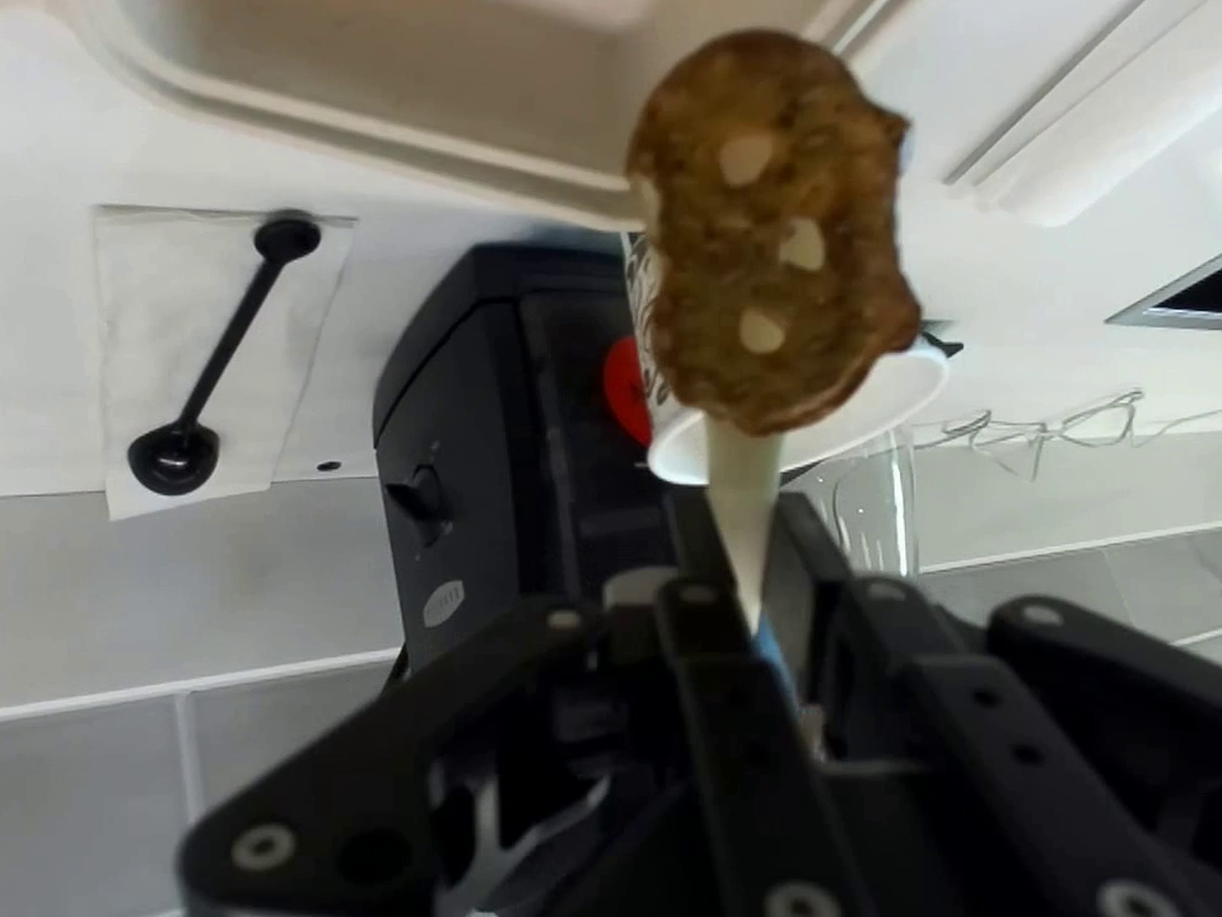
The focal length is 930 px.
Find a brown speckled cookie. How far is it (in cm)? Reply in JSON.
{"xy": [763, 144], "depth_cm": 13.2}
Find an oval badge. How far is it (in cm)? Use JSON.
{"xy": [446, 600], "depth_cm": 36.1}
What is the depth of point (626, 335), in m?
0.349
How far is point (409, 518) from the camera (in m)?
0.366
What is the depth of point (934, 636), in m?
0.116
